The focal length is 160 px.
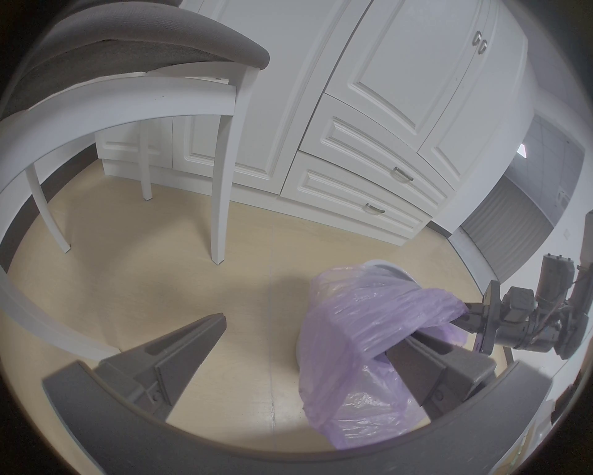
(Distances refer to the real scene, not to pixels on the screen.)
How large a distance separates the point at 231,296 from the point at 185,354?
1.108ft

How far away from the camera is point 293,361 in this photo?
30.5cm

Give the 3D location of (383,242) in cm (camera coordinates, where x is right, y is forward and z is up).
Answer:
(48.3, 82.4, -2.6)

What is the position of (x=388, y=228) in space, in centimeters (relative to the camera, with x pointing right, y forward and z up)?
(47.1, 74.7, 4.9)

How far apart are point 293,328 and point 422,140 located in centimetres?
74.0

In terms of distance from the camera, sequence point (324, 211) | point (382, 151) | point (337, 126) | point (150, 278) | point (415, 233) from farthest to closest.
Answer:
point (415, 233)
point (324, 211)
point (382, 151)
point (337, 126)
point (150, 278)

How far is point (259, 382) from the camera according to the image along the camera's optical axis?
0.25m

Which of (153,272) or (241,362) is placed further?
(153,272)

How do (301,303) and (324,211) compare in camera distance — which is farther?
(324,211)

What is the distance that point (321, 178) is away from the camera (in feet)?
1.78

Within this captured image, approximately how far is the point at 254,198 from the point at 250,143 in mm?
209

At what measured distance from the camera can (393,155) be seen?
469 millimetres

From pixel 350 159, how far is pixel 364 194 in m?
0.17

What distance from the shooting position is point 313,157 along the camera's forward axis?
481 mm

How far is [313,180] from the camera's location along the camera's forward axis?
1.783ft

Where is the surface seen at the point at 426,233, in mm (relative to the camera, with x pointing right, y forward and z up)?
(1328, 1361, 47)

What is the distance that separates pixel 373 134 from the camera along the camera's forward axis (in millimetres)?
420

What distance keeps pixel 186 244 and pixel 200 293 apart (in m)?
0.15

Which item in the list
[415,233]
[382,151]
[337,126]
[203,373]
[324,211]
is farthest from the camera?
[415,233]

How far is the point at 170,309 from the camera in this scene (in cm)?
27.7

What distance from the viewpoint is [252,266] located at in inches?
17.39

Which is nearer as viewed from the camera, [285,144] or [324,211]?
[285,144]

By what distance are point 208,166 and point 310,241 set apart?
1.490 feet
